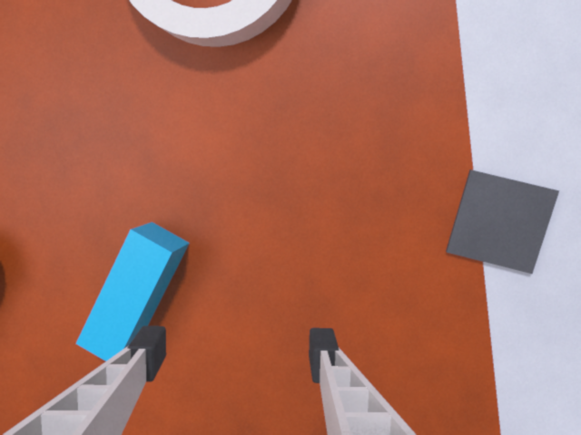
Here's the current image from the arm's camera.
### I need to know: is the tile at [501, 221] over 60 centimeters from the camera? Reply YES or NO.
NO.

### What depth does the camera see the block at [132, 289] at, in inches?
Approximately 11.4 inches.

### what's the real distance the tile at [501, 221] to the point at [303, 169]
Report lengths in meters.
Approximately 0.117 meters.

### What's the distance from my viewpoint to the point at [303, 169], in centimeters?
Approximately 29.8 centimeters.

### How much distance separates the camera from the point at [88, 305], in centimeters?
Approximately 32.8 centimeters.

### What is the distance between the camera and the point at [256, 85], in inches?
Approximately 11.6 inches.

